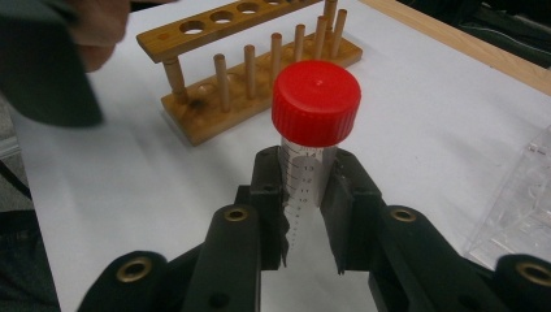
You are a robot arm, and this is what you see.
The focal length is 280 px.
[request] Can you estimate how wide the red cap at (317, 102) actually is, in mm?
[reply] 16 mm
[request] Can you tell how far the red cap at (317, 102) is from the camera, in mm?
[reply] 52 mm
